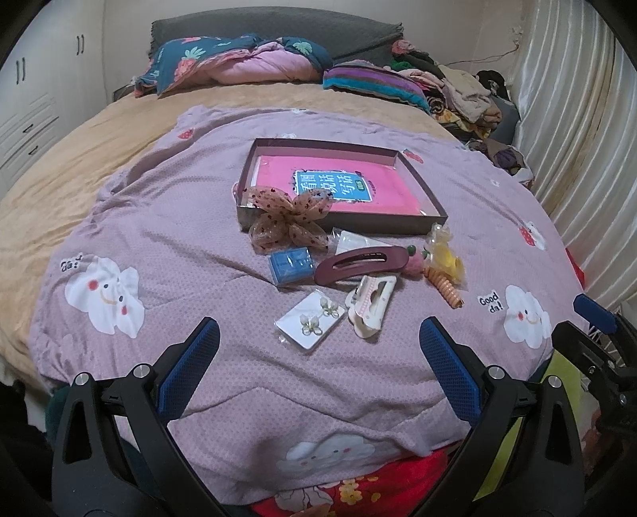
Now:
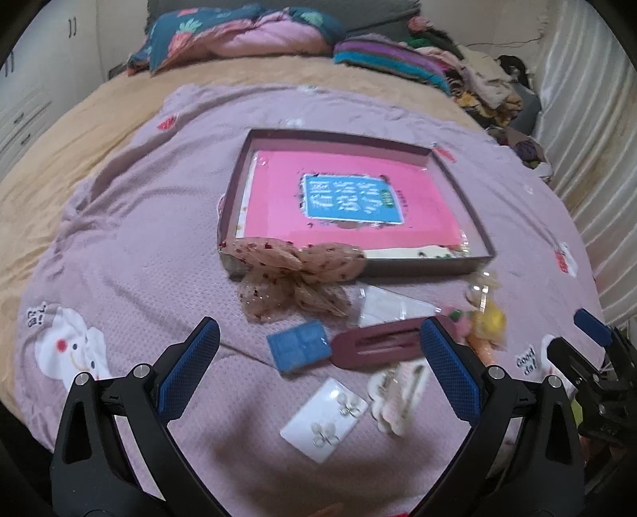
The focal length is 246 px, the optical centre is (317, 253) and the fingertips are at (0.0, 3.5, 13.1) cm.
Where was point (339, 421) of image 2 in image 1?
[322, 318]
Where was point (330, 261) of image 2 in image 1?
[311, 200]
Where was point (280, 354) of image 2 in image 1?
[278, 265]
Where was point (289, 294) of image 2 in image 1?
[285, 233]
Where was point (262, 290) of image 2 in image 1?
[266, 227]
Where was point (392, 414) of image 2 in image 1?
[363, 311]
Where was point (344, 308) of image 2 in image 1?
[324, 241]
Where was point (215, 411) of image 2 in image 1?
[226, 312]
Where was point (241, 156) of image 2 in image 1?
[248, 158]
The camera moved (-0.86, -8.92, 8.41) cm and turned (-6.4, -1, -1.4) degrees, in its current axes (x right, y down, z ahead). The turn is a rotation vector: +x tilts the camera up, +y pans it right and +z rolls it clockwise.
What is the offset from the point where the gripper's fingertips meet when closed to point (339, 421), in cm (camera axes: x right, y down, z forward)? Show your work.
Match in image 1: (322, 318)
Lens distortion: too large to triangulate
Estimated depth ≈ 15.1 cm
Right of the camera ≈ 1.6 cm
Down from the camera ≈ 12.5 cm
Offset = (right, down, depth) - fingertips = (1.6, 12.5, 15.1) - (0.0, 3.5, 13.1) = (1.6, 9.0, 2.0) cm
If I closed now, would that point be between the fingertips? no
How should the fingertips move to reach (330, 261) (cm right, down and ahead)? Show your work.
Match in image 1: (311, 200)
Lens distortion: small
Corrected for the turn = (311, 200) rotated by (6.4, 1, 1.4) degrees = (317, 170)
Disparity in y = 170 - 261 = -91 px
Pixels from centre = 170 - 253 = -83 px
Depth = (focal length * move down - pixels from centre * move ahead) / disparity = (246 * (-8.92) - (-83) * 8.41) / (-91) = (-2194.32 - (-698.03)) / (-91) = -1496.29 / (-91) = 16.4 cm
Right of the camera = (x - centre x) * depth / focal length = (330 - 317) * 16.4 / 246 = 0.9 cm
Down from the camera = (y - centre y) * depth / focal length = (261 - 253) * 16.4 / 246 = 0.5 cm
Offset = (right, down, depth) - fingertips = (0.9, 0.5, 16.4) - (0.0, 3.5, 13.1) = (0.9, -3.0, 3.3) cm
If I closed now, would that point be between the fingertips? no
